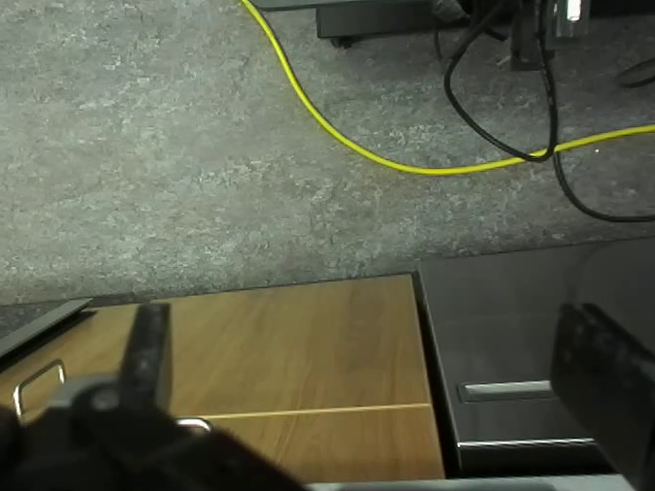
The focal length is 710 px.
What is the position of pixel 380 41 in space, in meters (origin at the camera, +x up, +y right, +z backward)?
(0.357, 0.090, -1.264)

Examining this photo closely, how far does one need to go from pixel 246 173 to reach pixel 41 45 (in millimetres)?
474

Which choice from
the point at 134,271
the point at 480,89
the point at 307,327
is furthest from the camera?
the point at 134,271

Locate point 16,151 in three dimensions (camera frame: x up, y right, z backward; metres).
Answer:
(0.187, -0.619, -1.348)

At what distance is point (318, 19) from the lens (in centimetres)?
124.2

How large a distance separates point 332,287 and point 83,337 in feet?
1.360

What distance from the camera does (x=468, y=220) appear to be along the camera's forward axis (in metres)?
1.281

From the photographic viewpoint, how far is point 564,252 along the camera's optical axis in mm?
1166

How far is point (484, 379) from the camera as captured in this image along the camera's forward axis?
61.6cm

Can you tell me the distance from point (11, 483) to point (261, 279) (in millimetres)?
1236

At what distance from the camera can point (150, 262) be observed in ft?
4.432

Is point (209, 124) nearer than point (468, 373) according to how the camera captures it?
No

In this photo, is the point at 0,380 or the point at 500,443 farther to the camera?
the point at 0,380

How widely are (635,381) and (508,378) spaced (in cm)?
49.3

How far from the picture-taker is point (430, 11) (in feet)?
4.027

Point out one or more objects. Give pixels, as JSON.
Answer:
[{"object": "yellow cable", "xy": [424, 171]}]

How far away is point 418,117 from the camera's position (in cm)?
127.3

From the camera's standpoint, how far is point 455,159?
4.180 ft
